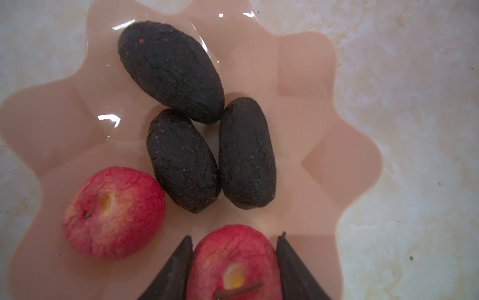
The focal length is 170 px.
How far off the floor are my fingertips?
Around 7.8cm.
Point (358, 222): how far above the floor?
Around 0.0cm.
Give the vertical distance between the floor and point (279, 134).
Around 2.0cm.
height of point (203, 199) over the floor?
Around 4.7cm.
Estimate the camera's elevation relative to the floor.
Around 18.0cm.
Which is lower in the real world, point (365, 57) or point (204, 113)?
Point (365, 57).
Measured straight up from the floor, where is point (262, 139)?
Around 5.3cm.
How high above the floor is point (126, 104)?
Around 3.2cm.
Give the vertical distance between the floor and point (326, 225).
Around 4.9cm.
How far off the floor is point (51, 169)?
Around 5.3cm.
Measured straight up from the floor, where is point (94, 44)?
Around 6.0cm.
